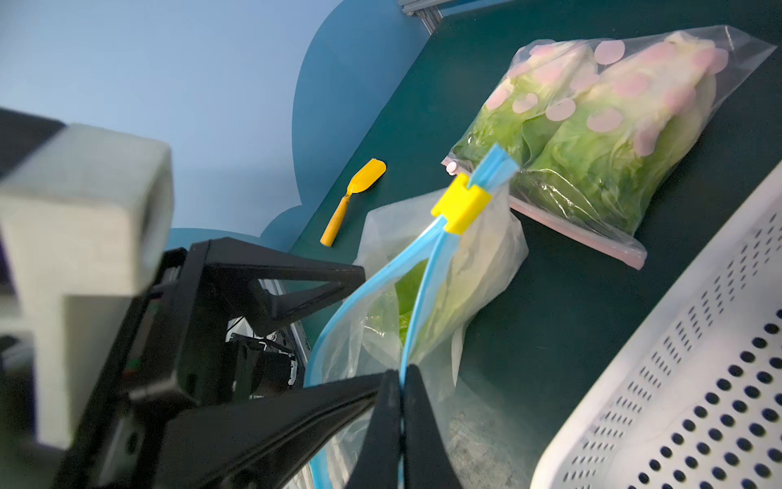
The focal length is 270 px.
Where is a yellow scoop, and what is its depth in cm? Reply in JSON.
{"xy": [367, 175], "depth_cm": 58.6}
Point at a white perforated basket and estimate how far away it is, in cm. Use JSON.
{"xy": [674, 421], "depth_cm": 19.8}
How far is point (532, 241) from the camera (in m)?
0.321
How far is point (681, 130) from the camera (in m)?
0.232
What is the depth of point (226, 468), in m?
0.082
